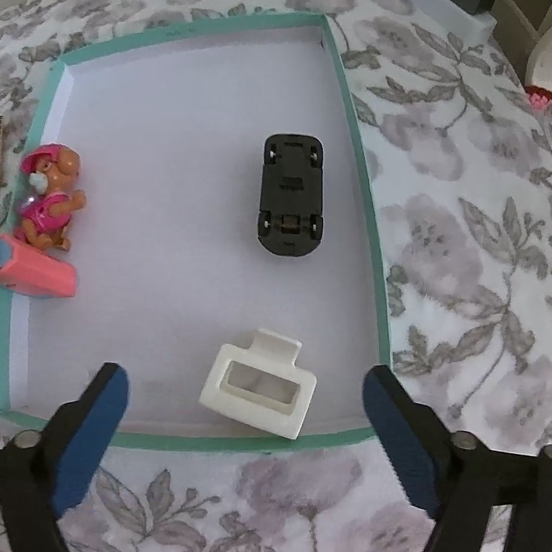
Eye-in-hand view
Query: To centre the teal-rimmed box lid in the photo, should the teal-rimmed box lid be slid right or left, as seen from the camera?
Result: left
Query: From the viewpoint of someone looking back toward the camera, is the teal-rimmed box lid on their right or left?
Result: left
